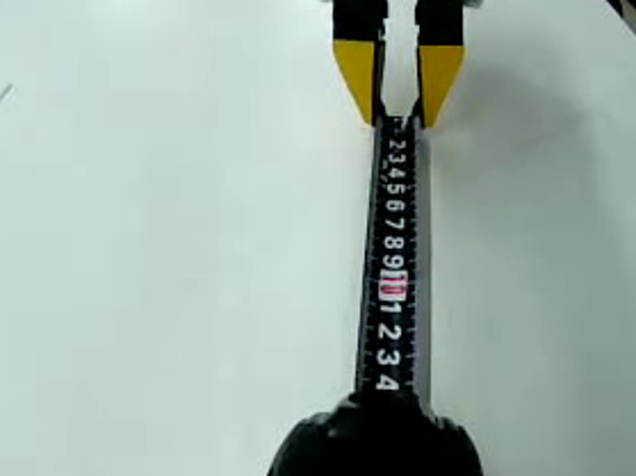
> From where the camera is, is the spot at pixel (101, 158) the more distant one compared to the spot at pixel (630, 219)? Write 1 for yes and 0 for no.
1
> From where the camera is, is the spot at pixel (126, 242) the more distant one compared to the spot at pixel (153, 458)? Write 1 for yes and 0 for no.
1
> From where the camera is, is the spot at pixel (210, 411) the more distant one compared to the spot at pixel (169, 96)? Write 1 for yes and 0 for no.
0
> What distance separates the spot at pixel (416, 304) from the camera? I need it in inches. Roughly is fine.
7 inches.
